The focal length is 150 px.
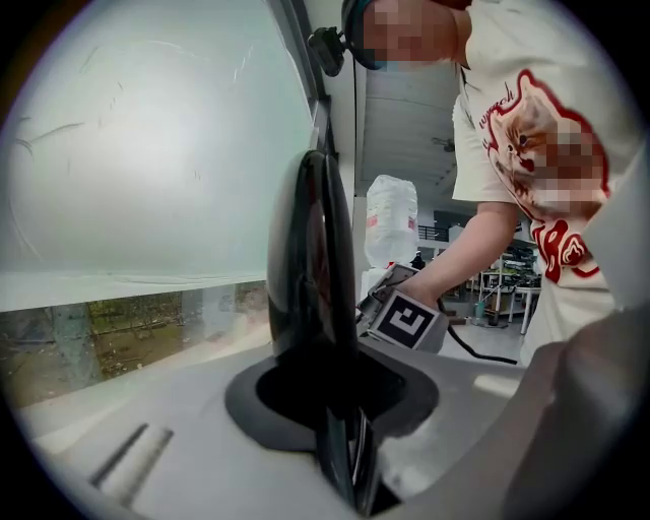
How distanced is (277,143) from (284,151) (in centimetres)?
9.5

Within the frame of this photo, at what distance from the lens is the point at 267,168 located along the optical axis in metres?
0.603

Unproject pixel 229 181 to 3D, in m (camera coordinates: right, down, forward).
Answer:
(-0.299, -0.239, 0.390)

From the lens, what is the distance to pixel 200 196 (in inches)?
11.76

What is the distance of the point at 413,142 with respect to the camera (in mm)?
1848

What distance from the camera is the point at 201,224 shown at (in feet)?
1.034

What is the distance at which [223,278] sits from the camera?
40.6 cm

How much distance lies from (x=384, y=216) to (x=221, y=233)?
0.625 m

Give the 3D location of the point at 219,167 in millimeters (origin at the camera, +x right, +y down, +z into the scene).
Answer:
(-305, -263, 343)

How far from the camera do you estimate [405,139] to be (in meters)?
1.828

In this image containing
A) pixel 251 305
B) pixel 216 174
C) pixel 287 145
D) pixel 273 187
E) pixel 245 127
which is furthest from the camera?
pixel 287 145

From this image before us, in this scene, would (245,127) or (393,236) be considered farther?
(393,236)

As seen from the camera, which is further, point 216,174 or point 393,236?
point 393,236

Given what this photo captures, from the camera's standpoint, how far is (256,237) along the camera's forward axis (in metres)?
0.581

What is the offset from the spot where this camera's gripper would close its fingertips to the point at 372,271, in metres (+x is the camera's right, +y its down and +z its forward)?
(0.182, -0.001, 0.516)

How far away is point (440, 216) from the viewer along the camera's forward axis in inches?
122.19

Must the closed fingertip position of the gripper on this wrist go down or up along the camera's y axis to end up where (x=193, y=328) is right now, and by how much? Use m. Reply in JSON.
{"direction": "down", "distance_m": 0.131}

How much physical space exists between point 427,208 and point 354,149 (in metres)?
2.417

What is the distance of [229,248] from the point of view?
1.401 feet

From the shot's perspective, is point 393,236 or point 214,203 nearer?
point 214,203

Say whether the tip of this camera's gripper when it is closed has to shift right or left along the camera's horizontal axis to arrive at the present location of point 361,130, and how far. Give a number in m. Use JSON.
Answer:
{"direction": "right", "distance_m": 0.486}

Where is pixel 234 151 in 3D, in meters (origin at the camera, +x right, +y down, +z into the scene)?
(-0.296, -0.344, 0.383)

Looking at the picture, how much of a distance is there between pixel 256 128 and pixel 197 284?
60.6cm

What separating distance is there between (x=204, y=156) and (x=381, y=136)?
251.8cm

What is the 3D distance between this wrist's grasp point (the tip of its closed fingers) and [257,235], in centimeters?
58.2

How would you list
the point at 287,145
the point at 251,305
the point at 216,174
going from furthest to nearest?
the point at 287,145, the point at 251,305, the point at 216,174

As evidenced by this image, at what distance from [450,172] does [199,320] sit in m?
3.815
